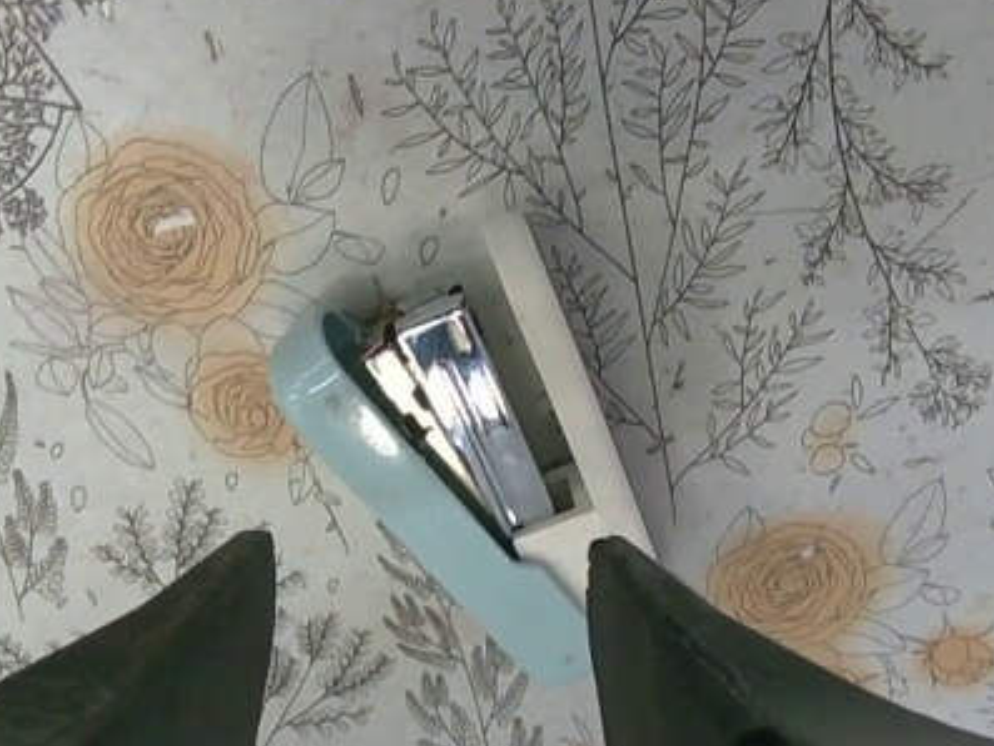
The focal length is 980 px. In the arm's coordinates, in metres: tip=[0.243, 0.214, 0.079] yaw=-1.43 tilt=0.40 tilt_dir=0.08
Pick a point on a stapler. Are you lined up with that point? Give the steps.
Stapler: at (451, 406)
Where the gripper would land: (426, 407)
Error right in the image ≈ 0.006 m
Error up in the image ≈ 0.000 m
Image right, in the arm's axes = (cos(yaw), sin(yaw)) = (cos(-1.43), sin(-1.43)) = (0.140, -0.990)
Image up, in the arm's axes = (-sin(yaw), cos(yaw)) = (0.990, 0.140)
Move = error right × image right + error up × image up = 0.006 × (0.140, -0.990) + 0.000 × (0.990, 0.140) = (0.001, -0.006) m
Goal = tip + move = (0.243, 0.214) + (0.001, -0.006) = (0.244, 0.208) m
Length of the move = √(0.001² + (-0.006)²) = 0.006 m
Lined up (within 0.02 m)? 0.006 < 0.02, so yes
